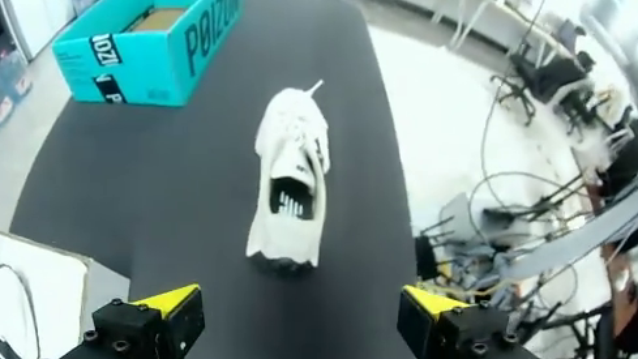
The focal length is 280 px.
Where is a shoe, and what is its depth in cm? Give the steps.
Pixel: (292, 135)
Endpoints: (260, 173), (324, 178)
Span in pixels = √((324 - 260)² + (178 - 173)²) = 64 px
Actual span ≈ 7.6 cm
Distance from the camera = focal length × actual span / span in pixels = 280 × 7.6 / 64 = 33.2 cm
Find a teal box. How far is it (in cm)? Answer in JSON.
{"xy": [110, 62], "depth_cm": 34.4}
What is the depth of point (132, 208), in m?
0.348
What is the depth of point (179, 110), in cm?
44.7
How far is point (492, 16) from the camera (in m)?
2.377
